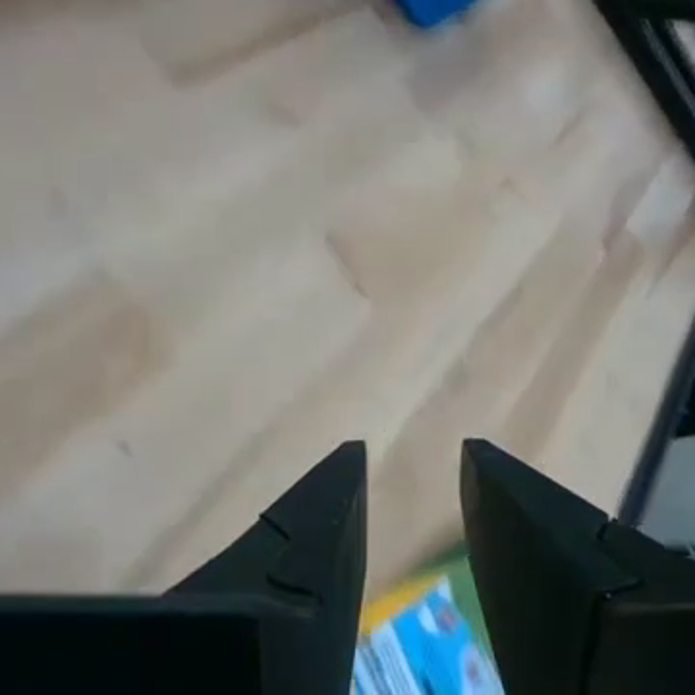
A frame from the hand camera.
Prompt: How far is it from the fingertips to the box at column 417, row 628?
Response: 156 mm

